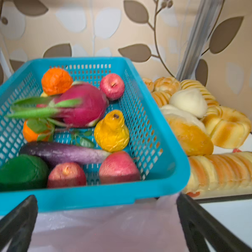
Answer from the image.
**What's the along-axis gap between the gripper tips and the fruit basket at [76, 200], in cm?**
1.6

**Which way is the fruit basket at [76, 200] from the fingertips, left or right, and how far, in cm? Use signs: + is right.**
-2.6

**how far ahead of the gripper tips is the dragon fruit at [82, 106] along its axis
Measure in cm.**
18.2

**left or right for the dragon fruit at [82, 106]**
left

